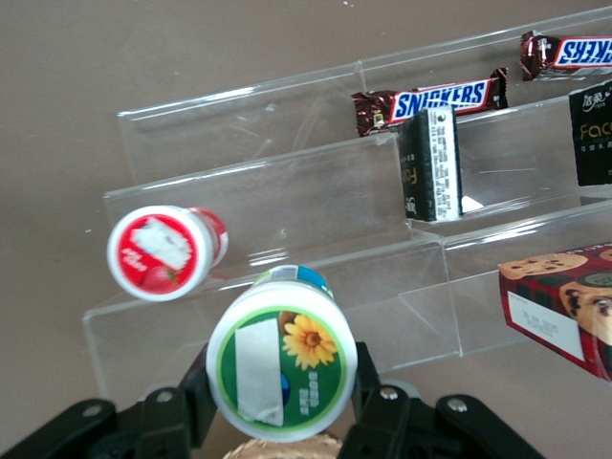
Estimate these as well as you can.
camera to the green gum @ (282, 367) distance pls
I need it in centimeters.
Roughly 12.6 centimeters
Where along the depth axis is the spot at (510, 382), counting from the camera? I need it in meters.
Roughly 0.397 meters
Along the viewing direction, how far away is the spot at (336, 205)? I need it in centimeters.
Roughly 37.4 centimeters
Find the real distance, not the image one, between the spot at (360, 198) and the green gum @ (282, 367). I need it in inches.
Roughly 10.5 inches
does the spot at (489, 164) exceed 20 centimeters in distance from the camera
Yes
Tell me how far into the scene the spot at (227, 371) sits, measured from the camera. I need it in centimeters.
Roughly 12.6 centimeters
